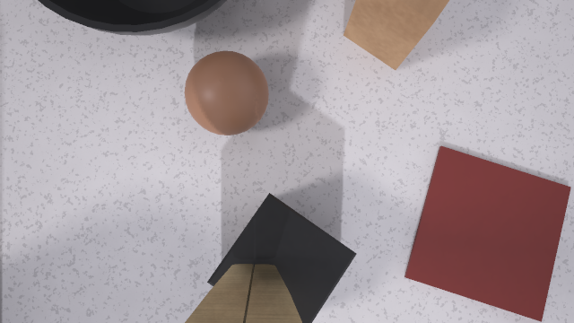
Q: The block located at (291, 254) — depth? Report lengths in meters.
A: 0.147 m
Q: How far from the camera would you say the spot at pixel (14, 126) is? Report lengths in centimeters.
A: 19.2 cm
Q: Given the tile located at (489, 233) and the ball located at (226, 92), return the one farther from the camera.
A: the tile
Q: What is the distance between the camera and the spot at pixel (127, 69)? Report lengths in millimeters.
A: 197 mm
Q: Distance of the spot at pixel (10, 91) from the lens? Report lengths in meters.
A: 0.194 m
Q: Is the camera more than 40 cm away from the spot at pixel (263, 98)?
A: no
